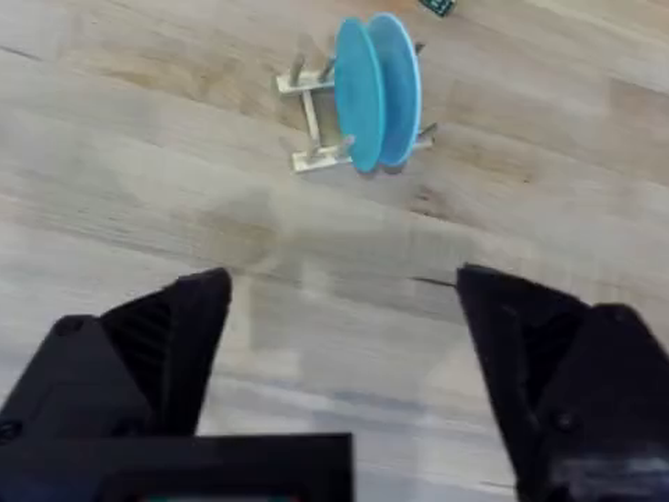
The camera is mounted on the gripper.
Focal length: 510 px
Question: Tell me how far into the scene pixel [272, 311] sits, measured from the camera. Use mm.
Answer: 448 mm

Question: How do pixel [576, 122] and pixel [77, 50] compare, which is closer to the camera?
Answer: Pixel [77, 50]

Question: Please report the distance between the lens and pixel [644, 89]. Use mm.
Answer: 510 mm

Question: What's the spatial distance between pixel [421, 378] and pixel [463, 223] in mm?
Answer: 149 mm

